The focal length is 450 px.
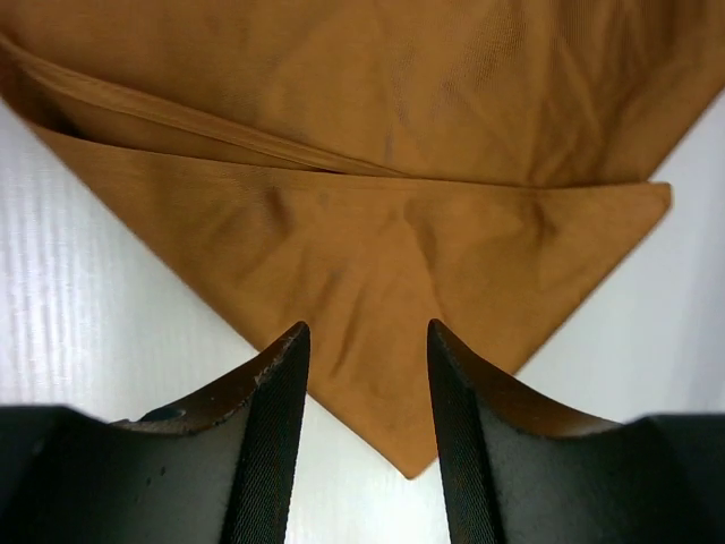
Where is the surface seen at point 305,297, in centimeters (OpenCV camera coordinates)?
(-3.0, 1.1, 21.0)

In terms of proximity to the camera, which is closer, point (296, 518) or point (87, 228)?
point (87, 228)

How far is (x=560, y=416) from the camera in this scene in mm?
75

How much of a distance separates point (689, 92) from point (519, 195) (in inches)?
6.10

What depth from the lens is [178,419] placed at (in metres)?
0.072

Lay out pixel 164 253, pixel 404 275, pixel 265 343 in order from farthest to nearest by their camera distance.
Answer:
pixel 404 275 → pixel 265 343 → pixel 164 253

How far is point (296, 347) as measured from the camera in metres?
0.124

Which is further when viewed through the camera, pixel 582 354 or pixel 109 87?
pixel 582 354

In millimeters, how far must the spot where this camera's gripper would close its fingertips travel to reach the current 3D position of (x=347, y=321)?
74

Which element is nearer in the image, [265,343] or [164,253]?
[164,253]

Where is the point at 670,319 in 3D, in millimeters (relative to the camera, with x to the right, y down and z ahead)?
(241, 36, 351)

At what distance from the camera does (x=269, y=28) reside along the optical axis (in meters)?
0.179

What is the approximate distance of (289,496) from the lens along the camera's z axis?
116mm

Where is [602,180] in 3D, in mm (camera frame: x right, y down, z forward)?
(149, -60, 282)

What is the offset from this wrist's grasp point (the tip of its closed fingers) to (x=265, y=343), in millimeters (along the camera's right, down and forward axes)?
(-46, 14, 56)

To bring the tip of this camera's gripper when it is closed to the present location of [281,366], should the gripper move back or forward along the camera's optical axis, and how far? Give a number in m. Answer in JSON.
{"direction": "back", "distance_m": 0.044}

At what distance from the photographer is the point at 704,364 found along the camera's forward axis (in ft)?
1.285

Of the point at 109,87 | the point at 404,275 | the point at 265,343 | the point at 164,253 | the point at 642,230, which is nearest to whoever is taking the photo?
the point at 109,87

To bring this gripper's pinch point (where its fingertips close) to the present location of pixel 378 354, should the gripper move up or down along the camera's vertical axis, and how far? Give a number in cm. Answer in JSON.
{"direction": "down", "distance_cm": 2.3}

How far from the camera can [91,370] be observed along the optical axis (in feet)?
0.583

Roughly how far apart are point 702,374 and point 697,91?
24.8cm

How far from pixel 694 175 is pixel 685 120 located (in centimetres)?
4.9

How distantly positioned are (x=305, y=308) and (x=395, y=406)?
0.080 m

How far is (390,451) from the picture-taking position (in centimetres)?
25.0

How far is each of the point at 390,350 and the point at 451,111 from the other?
128 mm

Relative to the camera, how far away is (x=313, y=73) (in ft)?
0.625

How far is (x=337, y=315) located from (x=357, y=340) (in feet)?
0.060
